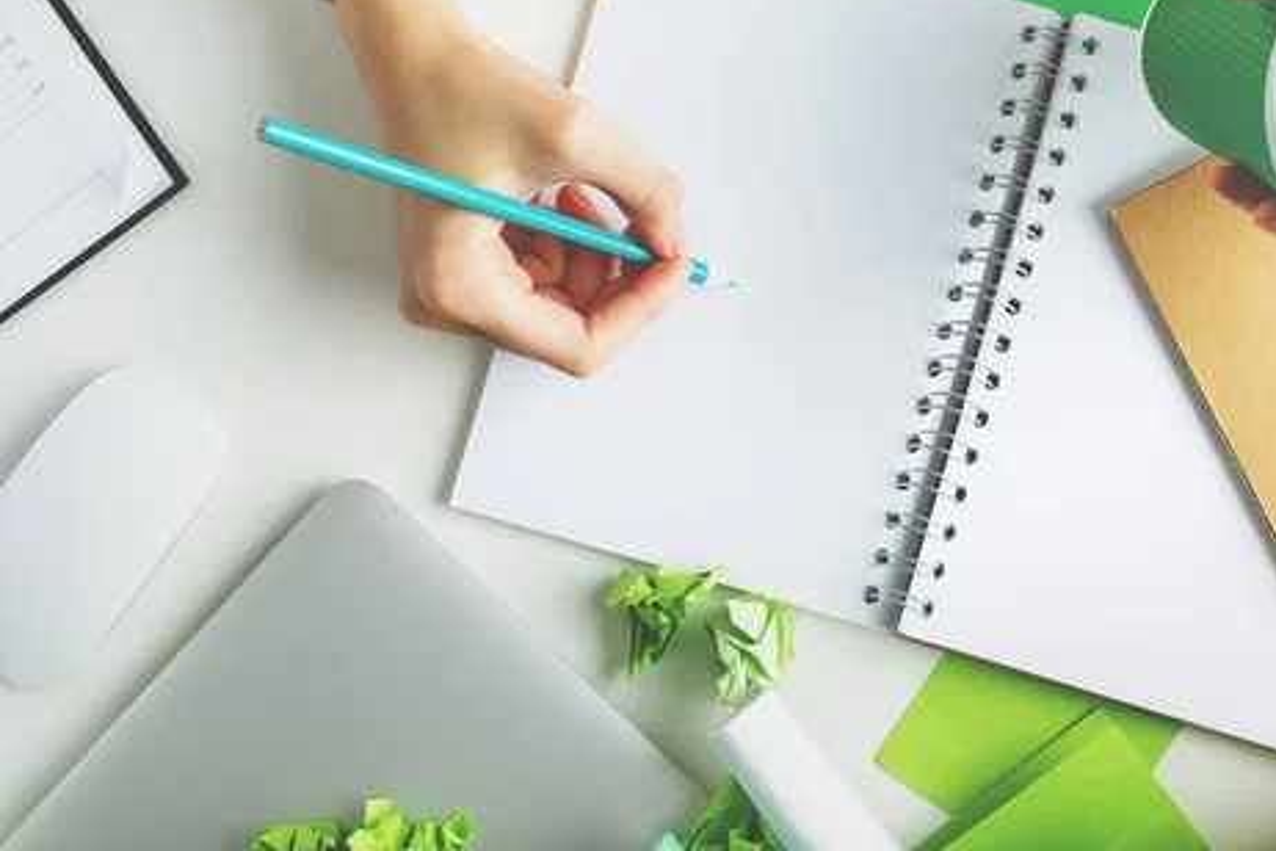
The estimated width of the turquoise pen is 0.7 centimetres.
The longest measurement of the notebook spiral coil located at (981, 308) is around 20.2 centimetres.
The notebook spiral coil located at (981, 308) lies at roughly 68.3 centimetres from the camera.
The actual length of the turquoise pen is close to 14.7 centimetres.
The depth of the turquoise pen is 60.8 centimetres.
